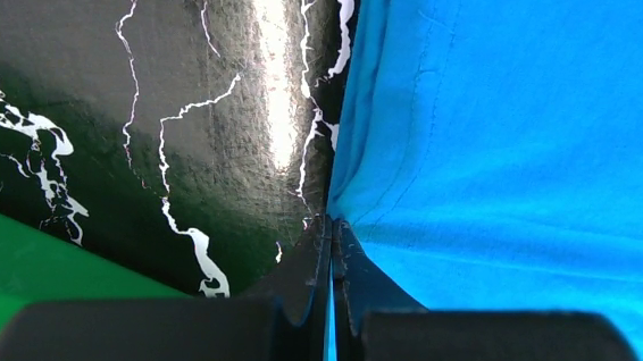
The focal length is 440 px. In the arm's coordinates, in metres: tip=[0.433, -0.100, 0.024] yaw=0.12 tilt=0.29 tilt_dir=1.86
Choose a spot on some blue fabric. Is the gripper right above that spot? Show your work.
Blue fabric: at (517, 173)
Spot straight below the gripper: (334, 214)
Gap right in the image ≈ 0.060 m
Gap up in the image ≈ 0.019 m
Image right, in the arm's axes = (cos(yaw), sin(yaw)) = (cos(0.12), sin(0.12)) = (0.993, 0.120)
Image up, in the arm's axes = (-sin(yaw), cos(yaw)) = (-0.120, 0.993)
Move = gap right × image right + gap up × image up = 0.060 × (0.993, 0.120) + 0.019 × (-0.120, 0.993) = (0.057, 0.026) m
Target = tip + move = (0.433, -0.100) + (0.057, 0.026) = (0.490, -0.074) m
Length of the move = √(0.057² + 0.026²) = 0.063 m
Lined up (within 0.02 m)? 0.063 ≥ 0.02, so no
